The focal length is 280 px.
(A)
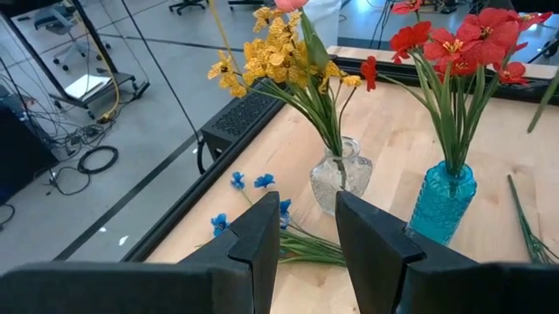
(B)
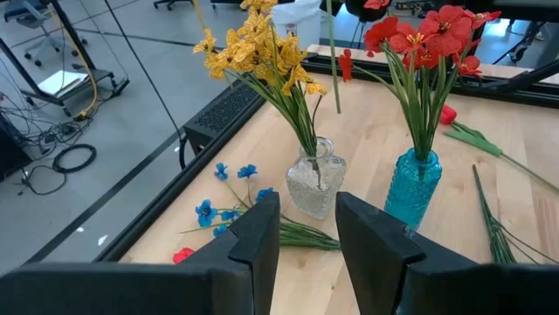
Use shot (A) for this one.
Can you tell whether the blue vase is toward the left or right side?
Right
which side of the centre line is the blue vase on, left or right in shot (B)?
Right
